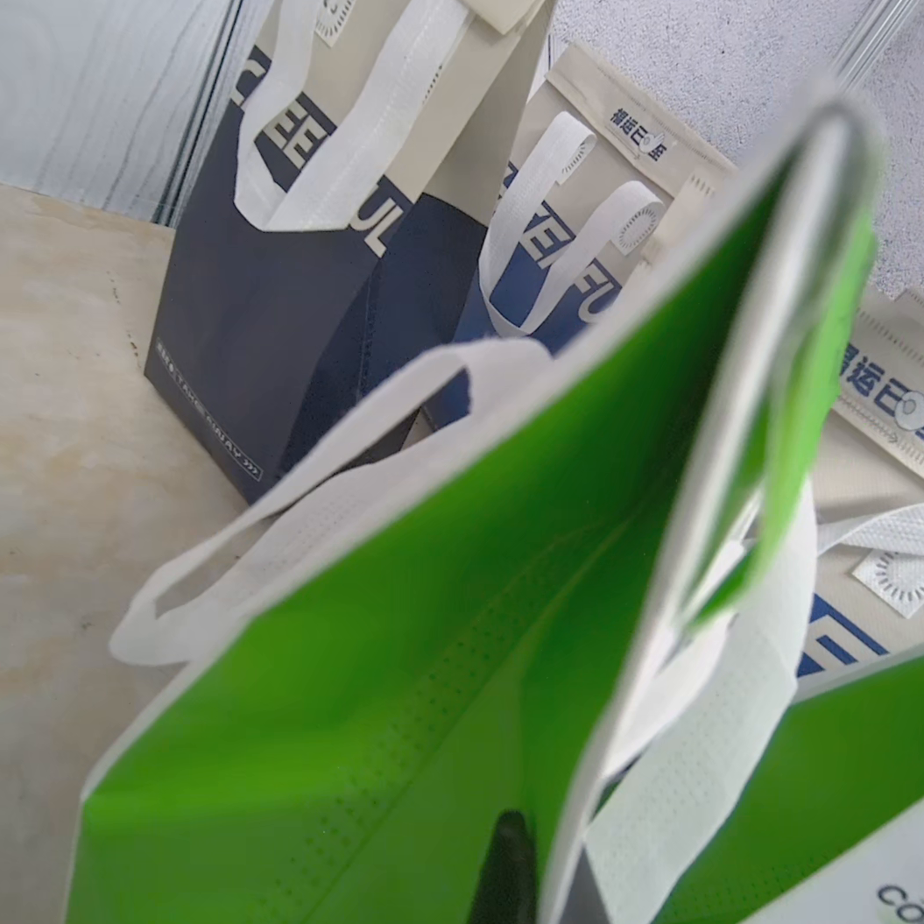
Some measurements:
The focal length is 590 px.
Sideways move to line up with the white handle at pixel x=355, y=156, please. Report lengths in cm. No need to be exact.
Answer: That's 6 cm left.
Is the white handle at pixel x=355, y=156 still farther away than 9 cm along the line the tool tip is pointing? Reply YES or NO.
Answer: YES
